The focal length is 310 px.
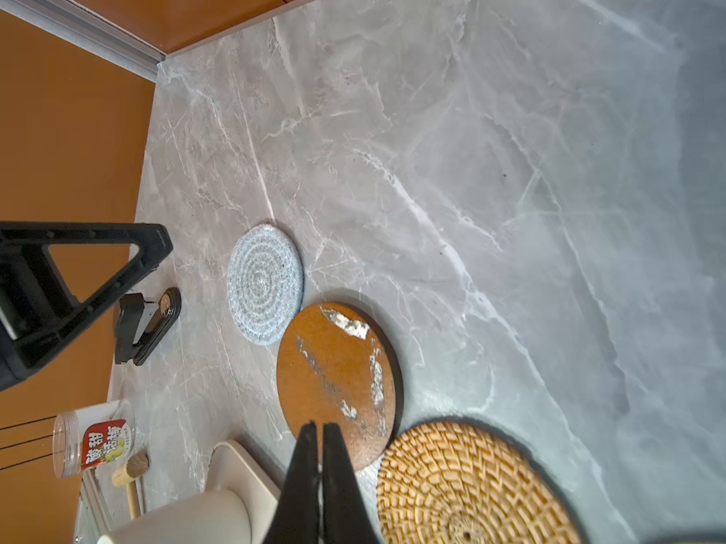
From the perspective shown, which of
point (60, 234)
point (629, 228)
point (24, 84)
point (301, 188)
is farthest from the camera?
point (24, 84)

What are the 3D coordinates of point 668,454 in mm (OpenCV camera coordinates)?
(121, 68, 143)

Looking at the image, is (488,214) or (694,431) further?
(488,214)

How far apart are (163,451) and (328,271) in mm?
353

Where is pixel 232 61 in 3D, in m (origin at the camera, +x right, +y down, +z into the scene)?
(-0.152, -0.230, 0.337)

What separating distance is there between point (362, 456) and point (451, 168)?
0.18 meters

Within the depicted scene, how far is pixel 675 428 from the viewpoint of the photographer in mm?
142

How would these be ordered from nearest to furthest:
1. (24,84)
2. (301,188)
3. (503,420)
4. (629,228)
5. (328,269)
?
(629,228)
(503,420)
(328,269)
(301,188)
(24,84)

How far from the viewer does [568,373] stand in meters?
0.16

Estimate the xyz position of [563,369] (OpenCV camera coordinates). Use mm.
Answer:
(93, 43, 162)

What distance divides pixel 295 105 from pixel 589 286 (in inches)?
9.90

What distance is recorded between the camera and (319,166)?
254mm

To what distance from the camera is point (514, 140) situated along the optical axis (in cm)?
17.7

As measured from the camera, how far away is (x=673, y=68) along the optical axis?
146 millimetres

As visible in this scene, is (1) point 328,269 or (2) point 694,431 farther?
(1) point 328,269

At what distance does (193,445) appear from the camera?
34.4 cm

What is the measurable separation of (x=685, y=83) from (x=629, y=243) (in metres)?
0.06

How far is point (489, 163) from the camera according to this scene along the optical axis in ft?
0.60

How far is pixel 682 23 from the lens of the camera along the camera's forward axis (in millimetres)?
145

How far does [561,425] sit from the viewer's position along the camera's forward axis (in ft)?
0.53

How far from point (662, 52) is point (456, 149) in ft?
0.29

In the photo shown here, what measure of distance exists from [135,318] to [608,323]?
43.7 cm

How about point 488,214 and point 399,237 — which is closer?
point 488,214
